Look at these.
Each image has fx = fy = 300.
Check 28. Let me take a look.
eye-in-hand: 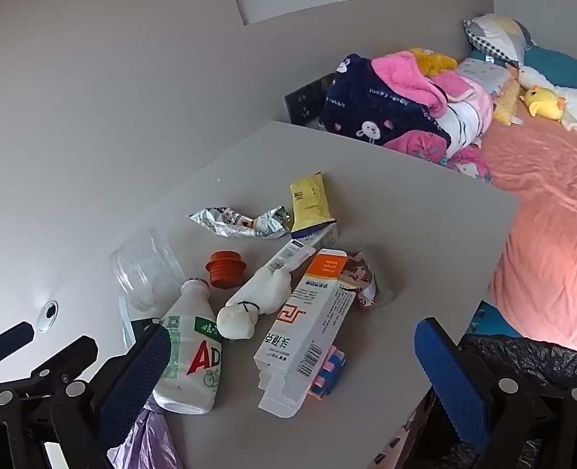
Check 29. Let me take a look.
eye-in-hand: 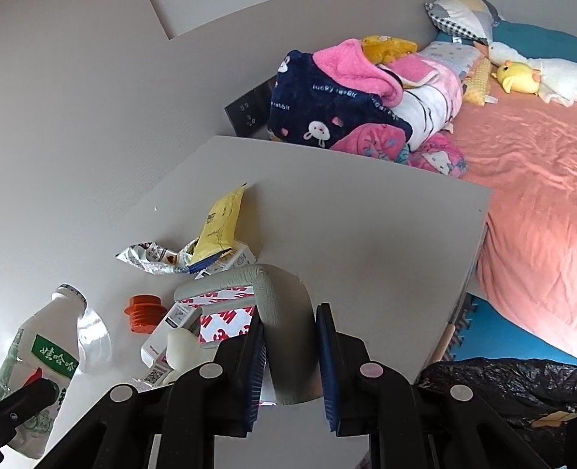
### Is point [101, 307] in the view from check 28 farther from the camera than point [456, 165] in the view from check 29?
no

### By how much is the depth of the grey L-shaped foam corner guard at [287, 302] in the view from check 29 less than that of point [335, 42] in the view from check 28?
0.509 meters

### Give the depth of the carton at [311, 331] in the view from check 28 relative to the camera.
roughly 0.214 meters

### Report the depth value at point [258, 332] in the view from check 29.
roughly 0.102 meters

